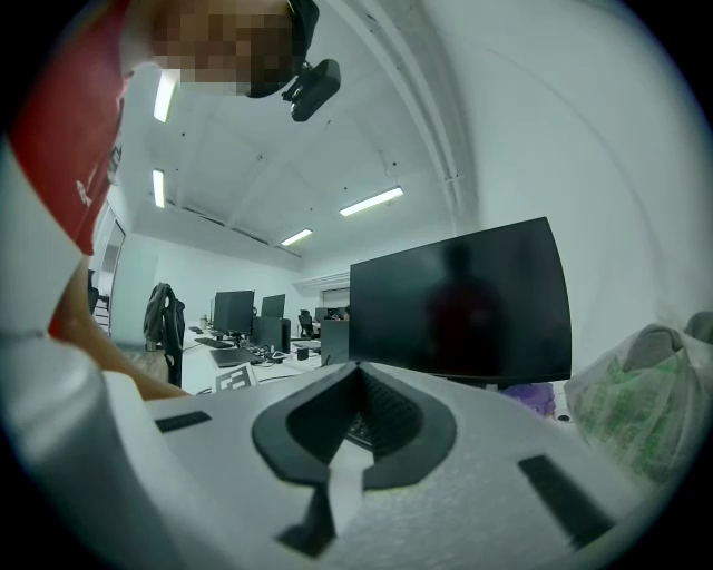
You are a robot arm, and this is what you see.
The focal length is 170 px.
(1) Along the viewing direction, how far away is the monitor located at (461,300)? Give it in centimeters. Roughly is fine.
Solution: 39 cm.
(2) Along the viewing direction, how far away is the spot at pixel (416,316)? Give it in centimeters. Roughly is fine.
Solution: 46 cm.
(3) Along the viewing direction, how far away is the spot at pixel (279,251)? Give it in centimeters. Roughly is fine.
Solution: 508 cm.
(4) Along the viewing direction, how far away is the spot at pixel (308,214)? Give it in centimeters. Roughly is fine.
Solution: 371 cm.
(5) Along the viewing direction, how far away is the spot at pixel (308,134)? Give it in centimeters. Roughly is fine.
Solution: 174 cm.
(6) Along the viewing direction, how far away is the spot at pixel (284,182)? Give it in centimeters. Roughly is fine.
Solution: 269 cm.
